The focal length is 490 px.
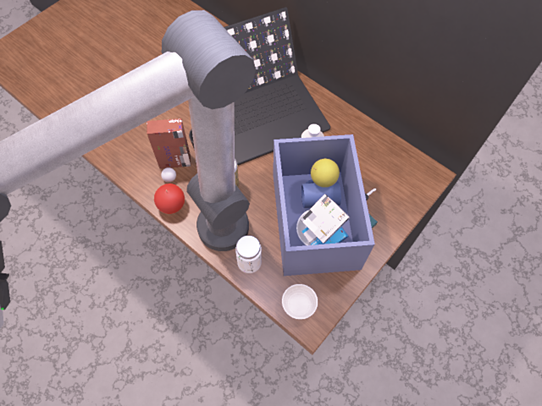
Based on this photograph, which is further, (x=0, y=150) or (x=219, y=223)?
(x=219, y=223)

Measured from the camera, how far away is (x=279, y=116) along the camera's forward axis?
1.458 m

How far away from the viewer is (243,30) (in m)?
1.396

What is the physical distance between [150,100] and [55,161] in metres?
0.184

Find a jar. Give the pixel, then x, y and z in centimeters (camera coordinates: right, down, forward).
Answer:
(248, 254), at (-5.3, 12.0, 115.3)

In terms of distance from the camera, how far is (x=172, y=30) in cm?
74.2

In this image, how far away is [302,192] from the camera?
4.391 feet

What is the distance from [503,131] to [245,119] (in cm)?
166.0

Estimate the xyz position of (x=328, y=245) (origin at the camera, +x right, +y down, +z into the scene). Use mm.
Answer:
(128, 96, 1101)

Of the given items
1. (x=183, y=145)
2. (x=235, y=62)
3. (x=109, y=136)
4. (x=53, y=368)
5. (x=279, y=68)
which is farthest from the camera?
(x=53, y=368)

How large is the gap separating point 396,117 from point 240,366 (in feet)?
3.803

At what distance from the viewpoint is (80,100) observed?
766 mm

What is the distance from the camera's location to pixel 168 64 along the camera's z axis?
738mm

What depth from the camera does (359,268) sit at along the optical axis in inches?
48.98

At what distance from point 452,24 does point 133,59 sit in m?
0.967

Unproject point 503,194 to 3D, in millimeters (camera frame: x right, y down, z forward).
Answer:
(1111, -42, 2351)

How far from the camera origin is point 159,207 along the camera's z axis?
1.275 meters

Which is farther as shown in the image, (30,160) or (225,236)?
(225,236)
